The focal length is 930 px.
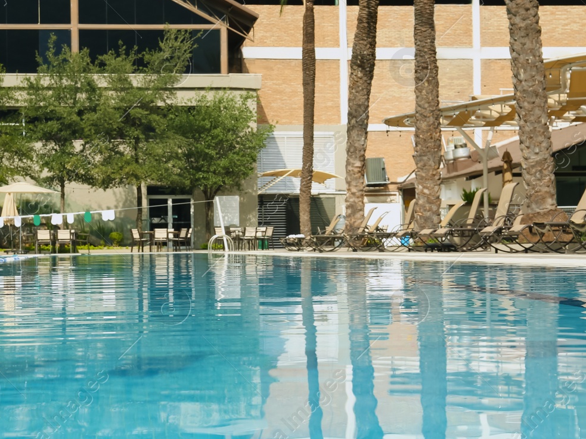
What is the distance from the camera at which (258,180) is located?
3956 centimetres

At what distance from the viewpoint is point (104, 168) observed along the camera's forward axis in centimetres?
3269

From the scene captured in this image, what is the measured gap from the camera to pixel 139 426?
10.9 feet

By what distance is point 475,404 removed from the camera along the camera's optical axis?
3.54 m

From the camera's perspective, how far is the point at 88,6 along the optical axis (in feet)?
118

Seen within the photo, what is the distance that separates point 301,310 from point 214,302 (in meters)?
1.23

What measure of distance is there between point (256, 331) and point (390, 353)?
137cm

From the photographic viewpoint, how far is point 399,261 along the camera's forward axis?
16.8 metres

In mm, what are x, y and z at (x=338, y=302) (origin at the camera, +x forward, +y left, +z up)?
(8133, -393, -722)

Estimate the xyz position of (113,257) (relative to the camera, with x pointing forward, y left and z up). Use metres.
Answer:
(26.48, 5.07, -1.06)

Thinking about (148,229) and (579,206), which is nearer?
(579,206)

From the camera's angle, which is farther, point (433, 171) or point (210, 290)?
point (433, 171)

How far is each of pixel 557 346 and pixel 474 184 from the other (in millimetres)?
31296

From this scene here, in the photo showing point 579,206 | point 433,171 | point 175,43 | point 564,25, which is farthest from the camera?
point 564,25

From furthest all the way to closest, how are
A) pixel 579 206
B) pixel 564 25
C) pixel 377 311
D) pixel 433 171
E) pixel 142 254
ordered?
pixel 564 25
pixel 142 254
pixel 433 171
pixel 579 206
pixel 377 311

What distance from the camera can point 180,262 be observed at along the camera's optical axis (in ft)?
65.1

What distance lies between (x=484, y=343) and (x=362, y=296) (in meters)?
3.62

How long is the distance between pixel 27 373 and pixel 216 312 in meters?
3.04

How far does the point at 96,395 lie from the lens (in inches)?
153

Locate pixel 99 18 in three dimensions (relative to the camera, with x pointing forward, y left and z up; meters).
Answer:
(35.91, 7.50, 7.80)

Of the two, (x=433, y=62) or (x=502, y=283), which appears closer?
(x=502, y=283)

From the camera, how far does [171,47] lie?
1377 inches

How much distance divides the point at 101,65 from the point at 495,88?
739 inches
